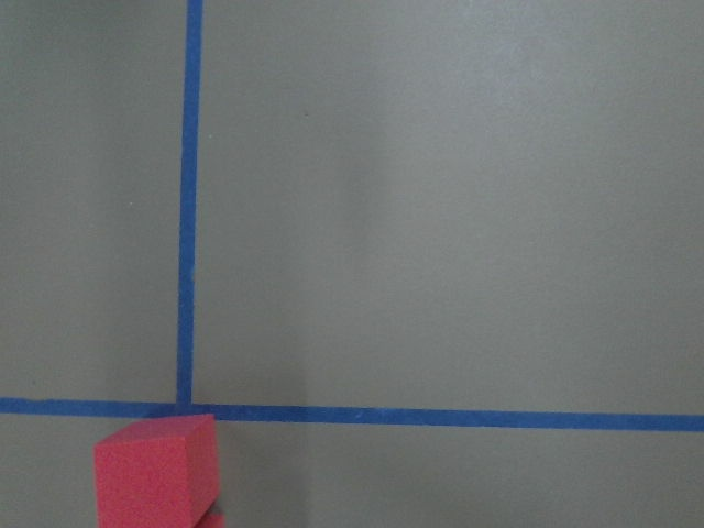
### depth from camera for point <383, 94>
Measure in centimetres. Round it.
32 centimetres

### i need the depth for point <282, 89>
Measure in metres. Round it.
0.32 metres

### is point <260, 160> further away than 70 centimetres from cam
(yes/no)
no

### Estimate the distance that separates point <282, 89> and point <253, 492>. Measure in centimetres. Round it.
25 centimetres

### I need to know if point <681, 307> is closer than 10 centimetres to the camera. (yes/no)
no

